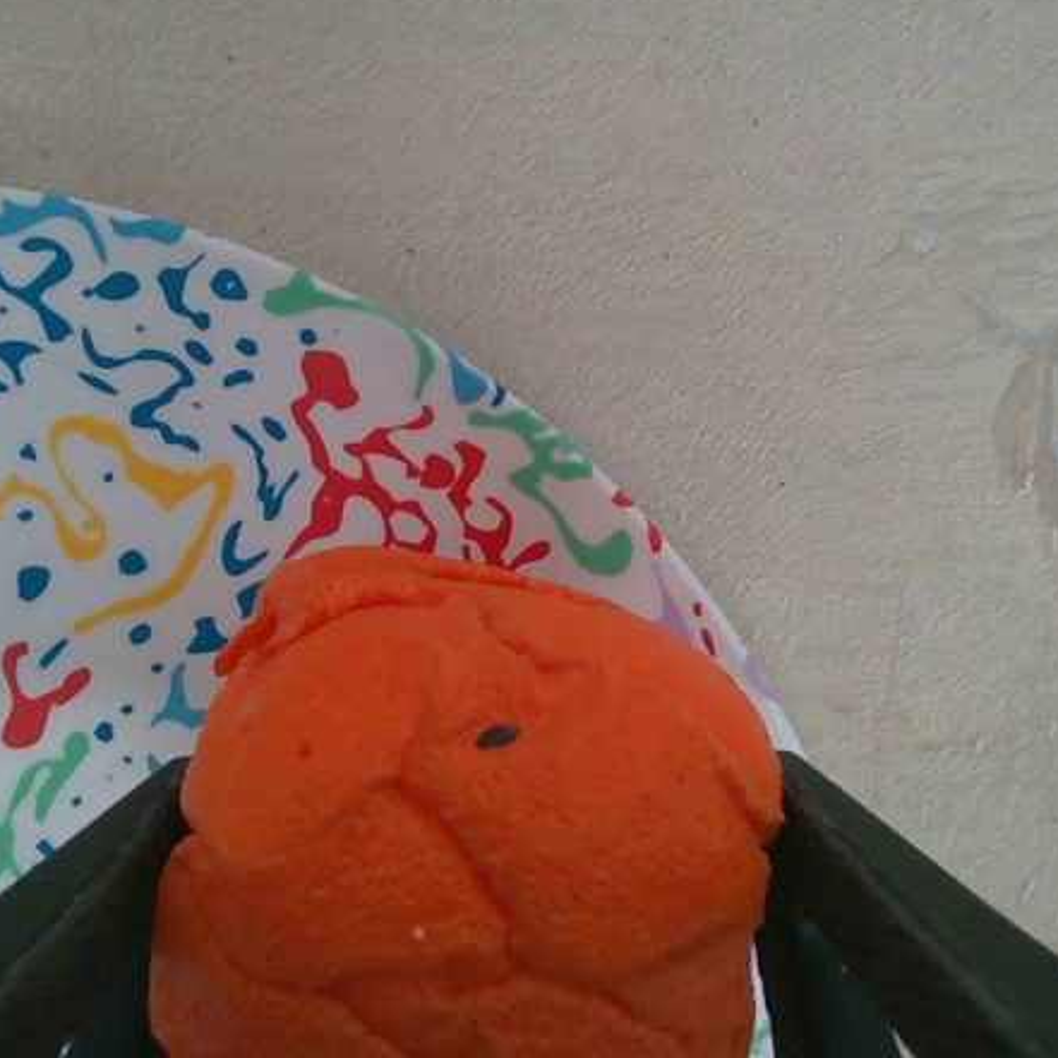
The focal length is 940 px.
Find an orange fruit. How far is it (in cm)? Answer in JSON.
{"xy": [478, 807], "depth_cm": 6.8}
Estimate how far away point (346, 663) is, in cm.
7.6
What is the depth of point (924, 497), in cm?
14.1
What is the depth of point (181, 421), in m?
0.118
